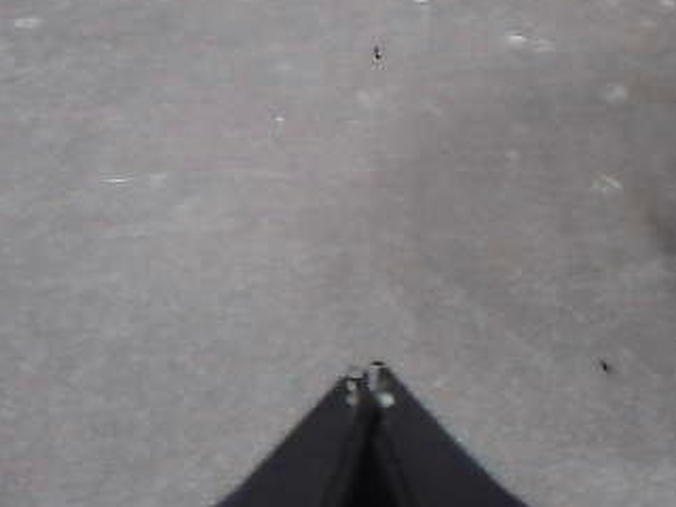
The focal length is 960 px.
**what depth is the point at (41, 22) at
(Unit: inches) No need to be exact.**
23in.

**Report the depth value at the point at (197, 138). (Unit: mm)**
451mm.

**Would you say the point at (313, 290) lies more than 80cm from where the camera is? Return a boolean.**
False

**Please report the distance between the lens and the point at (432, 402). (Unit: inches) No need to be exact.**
12in.

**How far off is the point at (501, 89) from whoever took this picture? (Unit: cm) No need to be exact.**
47cm.

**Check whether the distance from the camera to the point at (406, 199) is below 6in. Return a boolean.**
False

